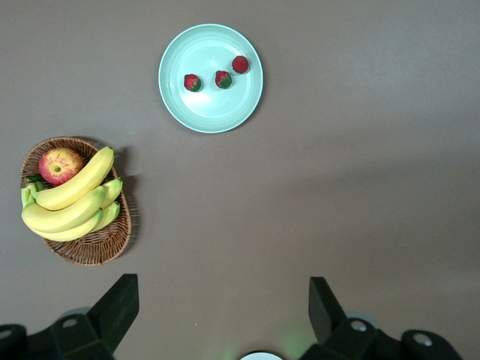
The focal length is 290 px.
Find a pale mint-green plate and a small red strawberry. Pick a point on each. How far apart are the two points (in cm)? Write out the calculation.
Pale mint-green plate: pixel (205, 49), depth ≈ 55.7 cm
Small red strawberry: pixel (192, 82), depth ≈ 54.3 cm
Difference across the image ≈ 7.4 cm
Depth difference = 55.7 - 54.3 = 1.4 cm
Straight-line distance = √(difference across the image² + depth difference²) = √(7.4² + 1.4²) = 7.5 cm
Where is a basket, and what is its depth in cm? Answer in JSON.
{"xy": [100, 247], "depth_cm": 64.2}
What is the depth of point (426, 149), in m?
0.59
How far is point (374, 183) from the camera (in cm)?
61.0
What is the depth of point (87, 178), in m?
0.54
